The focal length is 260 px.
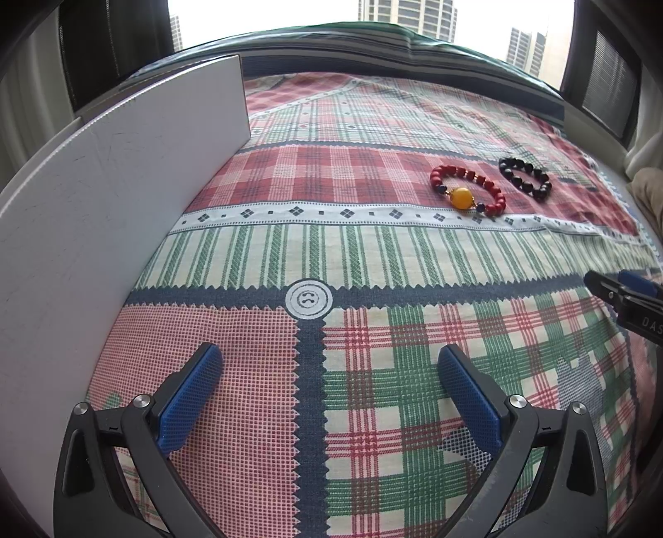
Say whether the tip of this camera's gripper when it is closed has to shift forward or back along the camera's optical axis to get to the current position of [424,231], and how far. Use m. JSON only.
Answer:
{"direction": "forward", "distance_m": 0.026}

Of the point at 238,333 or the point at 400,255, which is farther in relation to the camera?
the point at 400,255

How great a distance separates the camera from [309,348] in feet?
0.367

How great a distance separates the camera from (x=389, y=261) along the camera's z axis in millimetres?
141

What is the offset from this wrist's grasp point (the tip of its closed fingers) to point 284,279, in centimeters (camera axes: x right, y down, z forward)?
(-2.3, -3.2, 0.2)

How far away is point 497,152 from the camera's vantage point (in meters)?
0.243

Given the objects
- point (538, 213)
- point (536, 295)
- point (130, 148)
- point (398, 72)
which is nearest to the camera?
point (130, 148)

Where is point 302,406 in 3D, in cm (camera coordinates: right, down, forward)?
(-1.1, 5.5, 9.7)

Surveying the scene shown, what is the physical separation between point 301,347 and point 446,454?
83 millimetres

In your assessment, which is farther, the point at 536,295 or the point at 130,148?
the point at 536,295

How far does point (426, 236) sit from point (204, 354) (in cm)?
14.0

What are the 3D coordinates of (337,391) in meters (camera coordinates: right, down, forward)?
(0.004, 0.050, 0.101)

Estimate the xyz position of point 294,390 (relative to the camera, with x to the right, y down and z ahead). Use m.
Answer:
(-0.015, 0.050, 0.101)

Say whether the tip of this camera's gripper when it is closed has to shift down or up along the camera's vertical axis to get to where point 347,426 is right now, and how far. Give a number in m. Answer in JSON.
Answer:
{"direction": "down", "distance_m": 0.028}

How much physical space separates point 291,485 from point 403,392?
63mm

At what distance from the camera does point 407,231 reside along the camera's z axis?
156 millimetres

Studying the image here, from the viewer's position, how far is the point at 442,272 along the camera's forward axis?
0.449 feet

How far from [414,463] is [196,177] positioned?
229 millimetres

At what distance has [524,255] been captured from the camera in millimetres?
144

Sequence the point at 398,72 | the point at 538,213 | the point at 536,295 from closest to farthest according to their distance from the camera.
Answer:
the point at 536,295 → the point at 538,213 → the point at 398,72

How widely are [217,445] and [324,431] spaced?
0.155 ft

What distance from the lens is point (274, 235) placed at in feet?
0.492

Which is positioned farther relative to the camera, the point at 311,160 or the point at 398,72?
the point at 398,72

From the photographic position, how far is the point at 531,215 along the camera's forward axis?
0.546ft

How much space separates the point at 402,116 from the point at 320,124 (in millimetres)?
121

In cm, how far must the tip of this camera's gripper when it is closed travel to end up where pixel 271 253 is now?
5.8

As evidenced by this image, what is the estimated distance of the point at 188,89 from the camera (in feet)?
0.417
